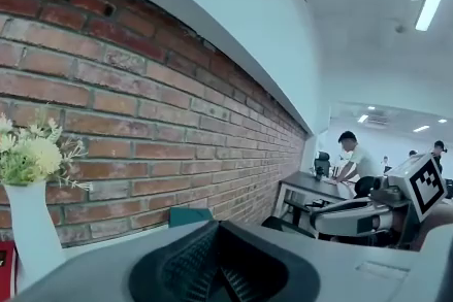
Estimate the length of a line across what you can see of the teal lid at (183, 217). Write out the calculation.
Physical span: about 15.4 cm
Endpoints: (168, 217), (213, 217)
Apparent span = 213 - 168 = 45 px
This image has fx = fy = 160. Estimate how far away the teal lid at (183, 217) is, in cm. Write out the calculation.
Depth = focal length * physical span / apparent span = 160 * 15.4 / 45 = 54.8 cm
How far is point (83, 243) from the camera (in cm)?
31.1
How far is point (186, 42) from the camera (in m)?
0.471
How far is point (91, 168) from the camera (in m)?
0.327
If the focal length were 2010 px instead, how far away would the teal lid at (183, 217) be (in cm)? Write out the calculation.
Depth = focal length * physical span / apparent span = 2010 * 15.4 / 45 = 687.9 cm
